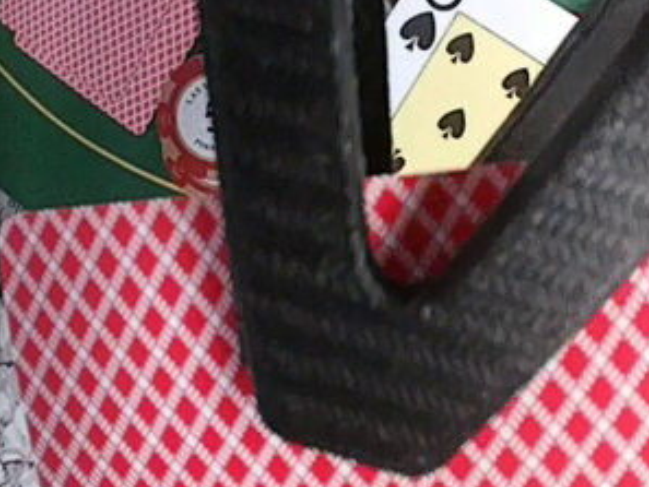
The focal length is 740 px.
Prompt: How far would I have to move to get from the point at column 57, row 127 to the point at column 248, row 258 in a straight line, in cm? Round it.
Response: Roughly 22cm.

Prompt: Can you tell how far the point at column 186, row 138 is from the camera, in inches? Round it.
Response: Roughly 9in.

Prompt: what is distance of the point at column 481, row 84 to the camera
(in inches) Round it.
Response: Roughly 8in.

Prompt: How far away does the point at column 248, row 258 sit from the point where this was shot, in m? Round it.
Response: Roughly 0.05m.

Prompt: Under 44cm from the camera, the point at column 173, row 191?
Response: Yes.

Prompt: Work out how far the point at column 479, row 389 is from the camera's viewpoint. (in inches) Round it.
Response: Roughly 2in.

